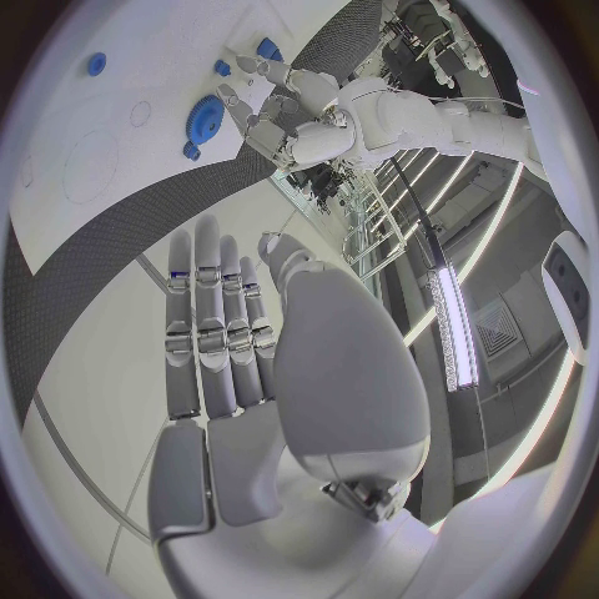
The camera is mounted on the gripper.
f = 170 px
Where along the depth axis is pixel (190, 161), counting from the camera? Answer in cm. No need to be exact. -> Approximately 21 cm.
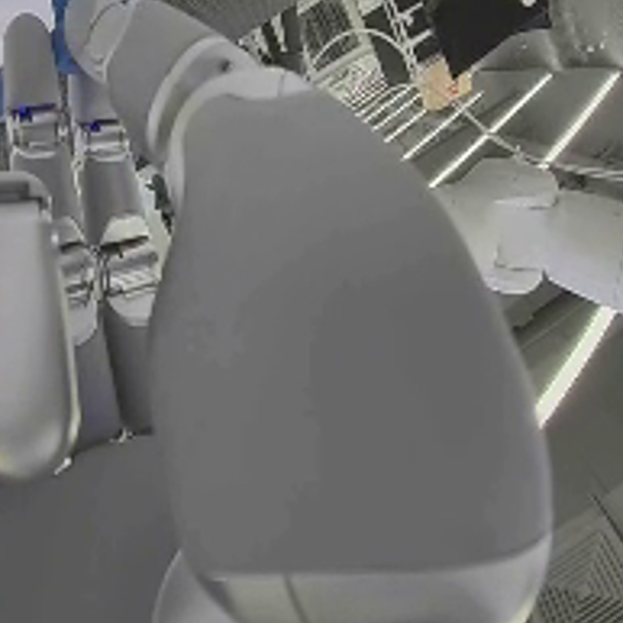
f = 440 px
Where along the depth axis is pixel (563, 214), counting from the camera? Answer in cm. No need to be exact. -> Approximately 44 cm.
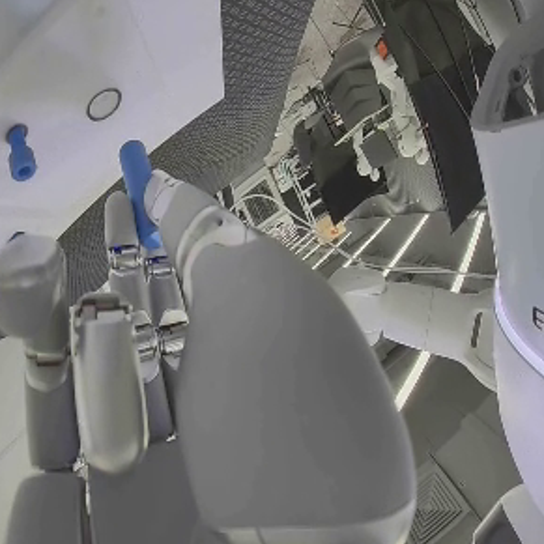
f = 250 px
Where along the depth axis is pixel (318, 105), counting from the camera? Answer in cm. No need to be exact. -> Approximately 193 cm.
